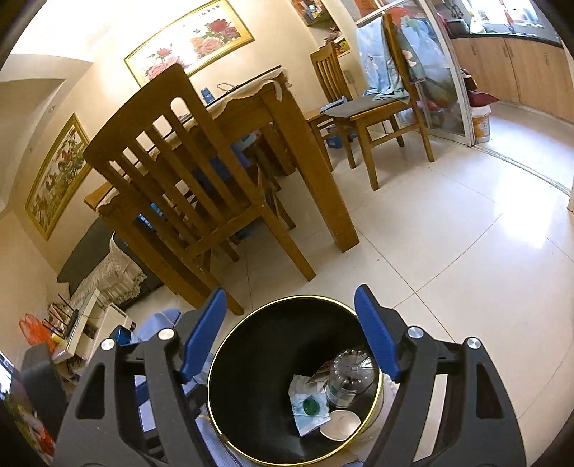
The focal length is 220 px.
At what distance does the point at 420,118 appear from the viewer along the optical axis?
936mm

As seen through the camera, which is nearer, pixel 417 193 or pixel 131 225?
pixel 131 225

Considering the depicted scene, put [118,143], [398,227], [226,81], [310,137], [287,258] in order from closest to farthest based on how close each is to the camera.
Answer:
[118,143] → [310,137] → [398,227] → [287,258] → [226,81]

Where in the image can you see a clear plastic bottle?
(349, 375)

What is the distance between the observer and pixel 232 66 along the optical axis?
5.331 ft

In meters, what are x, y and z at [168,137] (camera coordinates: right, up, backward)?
(-0.362, 0.284, -0.545)

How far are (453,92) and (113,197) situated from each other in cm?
184.3

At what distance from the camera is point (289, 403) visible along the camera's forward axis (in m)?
0.352

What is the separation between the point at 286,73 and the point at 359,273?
759mm

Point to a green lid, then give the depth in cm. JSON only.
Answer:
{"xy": [311, 406], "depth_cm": 30.0}

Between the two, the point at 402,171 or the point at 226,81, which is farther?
the point at 226,81

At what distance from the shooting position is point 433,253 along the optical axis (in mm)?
699

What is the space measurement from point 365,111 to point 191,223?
35.94 inches

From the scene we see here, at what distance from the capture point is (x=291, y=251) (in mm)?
836

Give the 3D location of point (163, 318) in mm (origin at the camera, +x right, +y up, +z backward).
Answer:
(-284, -194, -415)

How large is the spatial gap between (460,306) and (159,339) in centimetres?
75.4

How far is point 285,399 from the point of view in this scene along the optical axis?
13.92 inches

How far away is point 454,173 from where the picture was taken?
922 millimetres

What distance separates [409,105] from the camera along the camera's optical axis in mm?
893
